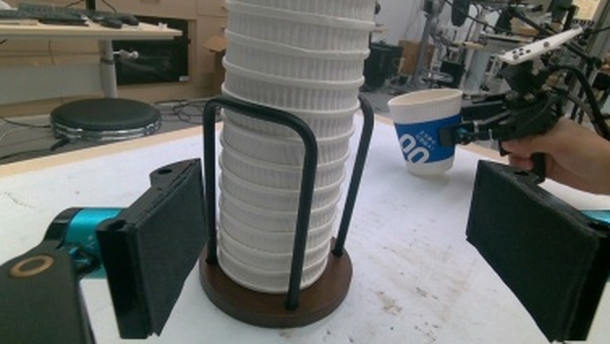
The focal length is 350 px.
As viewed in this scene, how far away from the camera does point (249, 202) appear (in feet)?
0.637

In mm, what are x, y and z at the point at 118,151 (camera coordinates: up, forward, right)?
(24, 402, -213)

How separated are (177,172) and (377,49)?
4249 mm

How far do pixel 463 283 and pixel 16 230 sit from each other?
338mm

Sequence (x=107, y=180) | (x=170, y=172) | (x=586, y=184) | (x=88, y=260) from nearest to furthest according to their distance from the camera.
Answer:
(x=88, y=260) < (x=170, y=172) < (x=107, y=180) < (x=586, y=184)

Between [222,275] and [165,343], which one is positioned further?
[222,275]

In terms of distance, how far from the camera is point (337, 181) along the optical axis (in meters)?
0.207

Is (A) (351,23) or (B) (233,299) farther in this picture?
(B) (233,299)

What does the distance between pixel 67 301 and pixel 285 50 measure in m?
0.132

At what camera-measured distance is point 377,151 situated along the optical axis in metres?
0.511

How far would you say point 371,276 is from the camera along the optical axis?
0.261 meters

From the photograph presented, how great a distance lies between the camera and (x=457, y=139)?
1.331 feet

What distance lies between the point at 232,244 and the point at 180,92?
2.771 meters

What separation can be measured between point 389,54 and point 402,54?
16.10 inches

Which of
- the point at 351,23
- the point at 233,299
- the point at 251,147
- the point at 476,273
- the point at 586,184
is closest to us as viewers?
the point at 351,23

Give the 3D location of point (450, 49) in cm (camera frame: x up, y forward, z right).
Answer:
(143.1, 407.7, 169.4)

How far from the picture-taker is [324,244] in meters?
0.223

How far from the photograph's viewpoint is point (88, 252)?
0.240ft

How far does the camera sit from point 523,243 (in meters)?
0.079

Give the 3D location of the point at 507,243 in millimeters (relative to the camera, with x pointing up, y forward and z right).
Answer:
(-17, 85, 49)

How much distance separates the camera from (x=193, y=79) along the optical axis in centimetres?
278.8

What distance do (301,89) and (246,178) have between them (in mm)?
57
